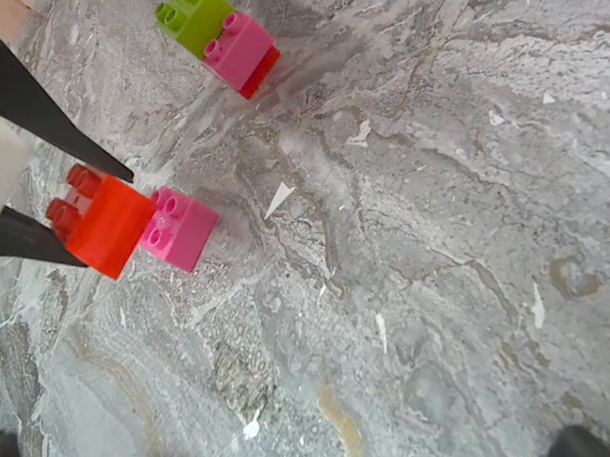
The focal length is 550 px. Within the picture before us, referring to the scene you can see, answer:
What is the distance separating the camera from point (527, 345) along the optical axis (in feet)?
0.60

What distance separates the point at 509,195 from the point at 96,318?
0.795 ft

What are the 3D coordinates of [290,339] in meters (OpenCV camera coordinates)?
(-0.007, 0.041, 0.238)

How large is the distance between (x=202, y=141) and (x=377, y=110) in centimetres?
12.3

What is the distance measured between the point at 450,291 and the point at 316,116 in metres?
0.11

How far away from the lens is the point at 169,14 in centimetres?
27.7

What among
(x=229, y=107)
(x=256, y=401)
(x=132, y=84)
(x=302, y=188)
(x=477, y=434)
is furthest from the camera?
(x=132, y=84)

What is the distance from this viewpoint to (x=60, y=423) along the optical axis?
31.4 centimetres

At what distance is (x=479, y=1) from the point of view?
238 mm

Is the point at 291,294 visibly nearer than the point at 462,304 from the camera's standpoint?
No

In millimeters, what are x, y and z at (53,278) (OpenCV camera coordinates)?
(-171, 29, 376)

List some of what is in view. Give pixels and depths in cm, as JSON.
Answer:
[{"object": "red brick", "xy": [117, 231], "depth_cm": 21.2}, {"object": "pink brick", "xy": [183, 227], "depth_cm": 28.0}]

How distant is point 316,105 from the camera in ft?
0.92

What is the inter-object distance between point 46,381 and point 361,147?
0.23 metres

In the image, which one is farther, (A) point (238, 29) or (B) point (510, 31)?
(A) point (238, 29)

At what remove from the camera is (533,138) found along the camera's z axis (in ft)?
0.66

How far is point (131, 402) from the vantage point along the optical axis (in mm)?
285

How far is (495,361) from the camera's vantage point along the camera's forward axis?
0.608 ft
